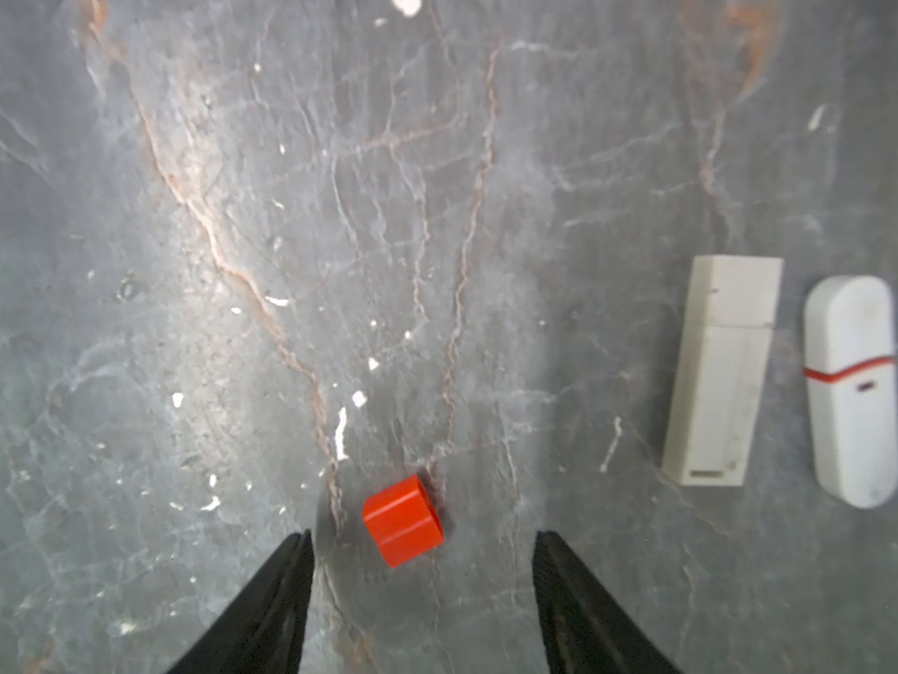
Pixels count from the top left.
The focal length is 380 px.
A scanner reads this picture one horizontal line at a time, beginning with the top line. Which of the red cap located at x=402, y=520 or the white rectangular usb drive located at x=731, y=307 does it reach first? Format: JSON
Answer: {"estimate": "the white rectangular usb drive"}
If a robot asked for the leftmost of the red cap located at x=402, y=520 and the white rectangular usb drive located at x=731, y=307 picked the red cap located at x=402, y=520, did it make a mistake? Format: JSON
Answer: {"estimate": "no"}
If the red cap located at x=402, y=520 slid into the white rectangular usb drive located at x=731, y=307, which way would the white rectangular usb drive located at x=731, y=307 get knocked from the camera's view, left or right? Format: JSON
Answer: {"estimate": "right"}
